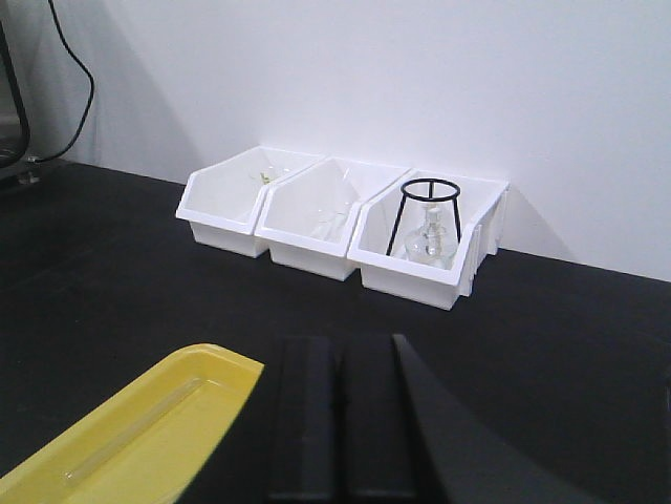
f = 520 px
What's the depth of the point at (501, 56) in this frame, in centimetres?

72.7 centimeters

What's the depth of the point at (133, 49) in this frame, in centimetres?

106.5 centimeters

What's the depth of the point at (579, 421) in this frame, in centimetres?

50.3 centimeters

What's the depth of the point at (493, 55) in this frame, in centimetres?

73.1 centimeters

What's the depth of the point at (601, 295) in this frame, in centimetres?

70.0 centimeters

